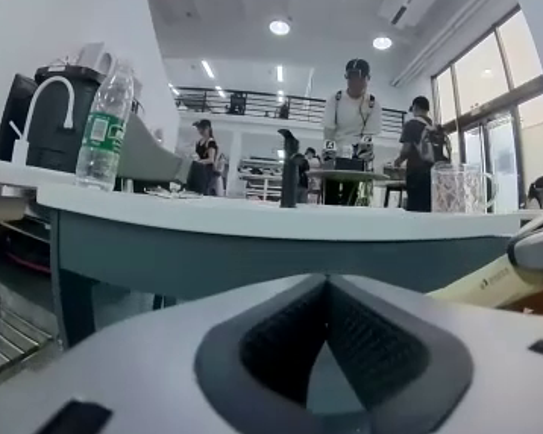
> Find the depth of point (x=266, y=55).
5.8 meters
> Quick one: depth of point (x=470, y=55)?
3.3 meters
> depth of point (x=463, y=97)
3.8 meters
